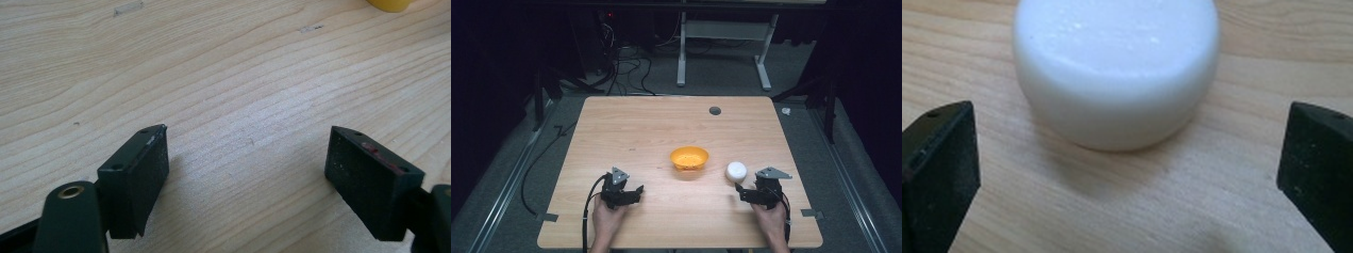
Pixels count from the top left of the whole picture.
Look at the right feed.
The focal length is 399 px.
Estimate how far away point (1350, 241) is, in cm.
7.5
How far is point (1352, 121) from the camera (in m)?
0.083
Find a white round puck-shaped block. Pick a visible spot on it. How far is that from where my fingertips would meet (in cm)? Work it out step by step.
Where the fingertips would meet: pixel (1126, 140), depth ≈ 11.2 cm
White round puck-shaped block: pixel (1117, 46), depth ≈ 11.3 cm
Ahead = object depth - fingertip depth = 11.3 - 11.2 = 0.1 cm
Right of the fingertips ≈ -0.3 cm
Down from the fingertips ≈ -2.6 cm
Straight-line distance = √(ahead² + right² + down²) = √(0.1² + (-0.3)² + (-2.6)²) = 2.6 cm
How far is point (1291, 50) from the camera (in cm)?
15.7
